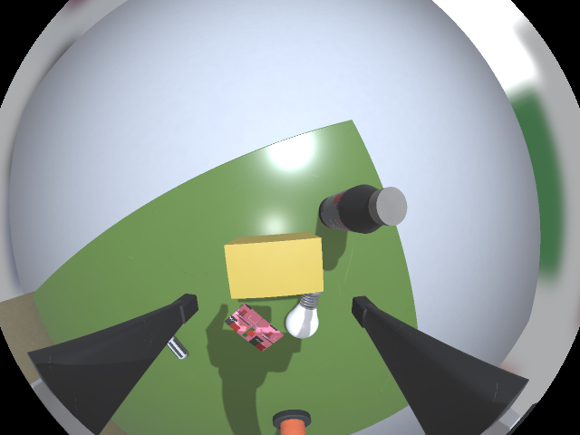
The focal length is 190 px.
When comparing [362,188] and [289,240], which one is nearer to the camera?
[362,188]

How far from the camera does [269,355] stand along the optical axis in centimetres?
27.7

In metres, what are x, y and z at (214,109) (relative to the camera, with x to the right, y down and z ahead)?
(-0.440, -0.629, 0.940)

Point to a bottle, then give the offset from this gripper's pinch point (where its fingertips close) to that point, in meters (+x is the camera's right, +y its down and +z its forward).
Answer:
[362,208], offset (0.072, -0.067, 0.040)

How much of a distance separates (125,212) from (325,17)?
2163mm

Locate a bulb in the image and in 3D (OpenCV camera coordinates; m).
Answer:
(304, 316), at (0.019, 0.136, 0.240)

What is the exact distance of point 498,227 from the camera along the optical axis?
3.740ft

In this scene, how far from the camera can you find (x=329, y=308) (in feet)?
0.94

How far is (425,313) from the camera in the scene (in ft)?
3.44

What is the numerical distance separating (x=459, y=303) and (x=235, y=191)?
6.262 ft

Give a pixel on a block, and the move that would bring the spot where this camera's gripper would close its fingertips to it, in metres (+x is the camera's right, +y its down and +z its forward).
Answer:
(275,265), offset (-0.004, -0.010, 0.077)

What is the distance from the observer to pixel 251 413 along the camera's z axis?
27.2 cm

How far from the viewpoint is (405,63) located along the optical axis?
3.456 feet

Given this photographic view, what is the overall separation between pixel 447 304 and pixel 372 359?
1394 millimetres

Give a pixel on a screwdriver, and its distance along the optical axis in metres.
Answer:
[177,348], 0.245 metres

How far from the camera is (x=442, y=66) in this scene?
1.10 meters

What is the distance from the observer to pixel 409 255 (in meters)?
1.03

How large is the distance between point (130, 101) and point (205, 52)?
661 millimetres

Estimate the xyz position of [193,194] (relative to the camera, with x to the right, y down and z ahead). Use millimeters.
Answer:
(-148, -35, 269)

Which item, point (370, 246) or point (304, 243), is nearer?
point (304, 243)

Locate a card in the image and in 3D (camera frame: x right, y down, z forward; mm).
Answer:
[254, 327], at (-58, 179, 274)

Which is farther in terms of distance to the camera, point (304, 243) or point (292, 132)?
point (292, 132)
